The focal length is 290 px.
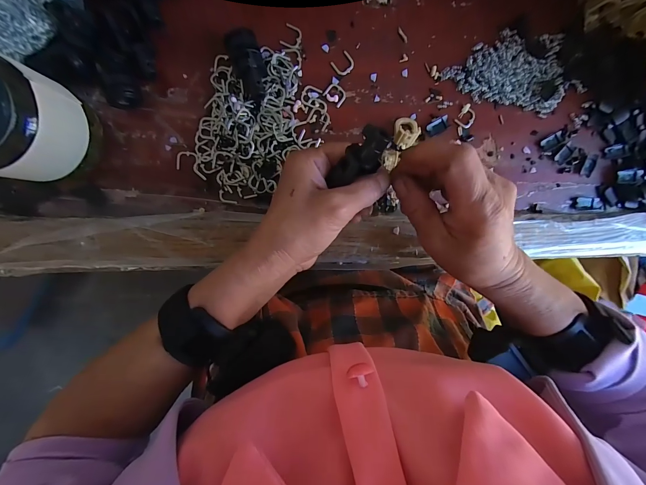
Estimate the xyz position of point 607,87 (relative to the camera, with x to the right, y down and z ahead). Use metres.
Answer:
(0.282, -0.153, 0.284)

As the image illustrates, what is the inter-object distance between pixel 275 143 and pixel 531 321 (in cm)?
24.8

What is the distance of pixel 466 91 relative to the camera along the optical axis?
276 mm

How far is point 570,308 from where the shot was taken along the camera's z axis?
203 mm

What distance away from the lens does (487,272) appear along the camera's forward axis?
18.9 centimetres

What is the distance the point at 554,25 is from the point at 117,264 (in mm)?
467

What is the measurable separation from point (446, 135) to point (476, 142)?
34mm

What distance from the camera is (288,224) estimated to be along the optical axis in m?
0.176

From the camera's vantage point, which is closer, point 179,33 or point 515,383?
point 515,383

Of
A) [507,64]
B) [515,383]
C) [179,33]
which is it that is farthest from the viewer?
[507,64]

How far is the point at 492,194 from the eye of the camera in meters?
0.158

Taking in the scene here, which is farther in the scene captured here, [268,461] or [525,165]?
[525,165]

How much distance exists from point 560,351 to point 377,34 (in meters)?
0.305

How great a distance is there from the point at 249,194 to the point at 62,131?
13.4 cm

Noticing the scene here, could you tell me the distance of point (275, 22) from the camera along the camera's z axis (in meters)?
0.258

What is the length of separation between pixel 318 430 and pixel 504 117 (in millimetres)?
316

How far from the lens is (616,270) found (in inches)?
27.19

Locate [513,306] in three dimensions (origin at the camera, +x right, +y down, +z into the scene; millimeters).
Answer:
(134, 45, 202)

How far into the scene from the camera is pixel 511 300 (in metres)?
0.200

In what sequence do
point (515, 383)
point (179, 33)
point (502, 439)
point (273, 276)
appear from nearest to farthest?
point (502, 439), point (515, 383), point (273, 276), point (179, 33)

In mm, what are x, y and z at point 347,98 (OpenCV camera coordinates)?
(23, -135, 269)

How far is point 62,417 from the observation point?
184 millimetres

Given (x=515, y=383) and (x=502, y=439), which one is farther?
(x=515, y=383)
